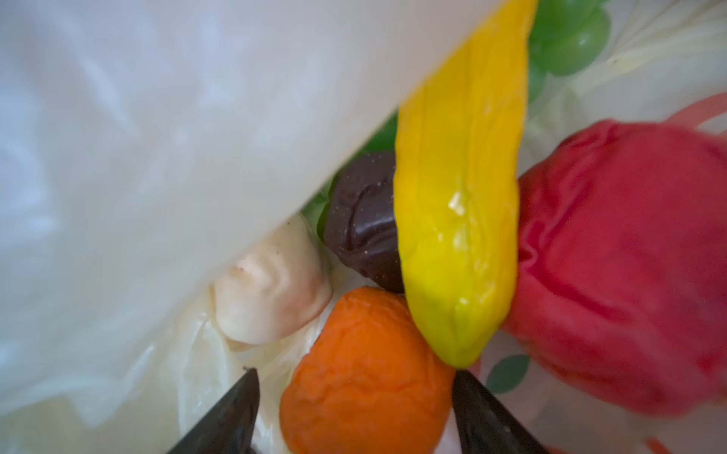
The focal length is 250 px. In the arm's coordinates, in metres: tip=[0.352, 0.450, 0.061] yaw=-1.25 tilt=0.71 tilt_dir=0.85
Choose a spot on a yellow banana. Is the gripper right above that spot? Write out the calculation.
Yellow banana: at (456, 235)
Where the gripper would land: (353, 386)
Offset right in the image ≈ 0.039 m
Offset up in the image ≈ 0.046 m
Image right, in the arm's axes = (cos(yaw), sin(yaw)) = (cos(-1.25), sin(-1.25)) = (0.315, -0.949)
Image up, in the arm's axes = (-sin(yaw), cos(yaw)) = (0.949, 0.315)
Move = offset right · image right + offset up · image up = 0.039 · (0.315, -0.949) + 0.046 · (0.949, 0.315) = (0.056, -0.023) m
Goal = tip + move = (0.352, 0.450) + (0.056, -0.023) = (0.408, 0.427) m
Length of the move = √(0.056² + (-0.023)²) = 0.061 m
Lined up (within 0.02 m)? 0.061 ≥ 0.02, so no
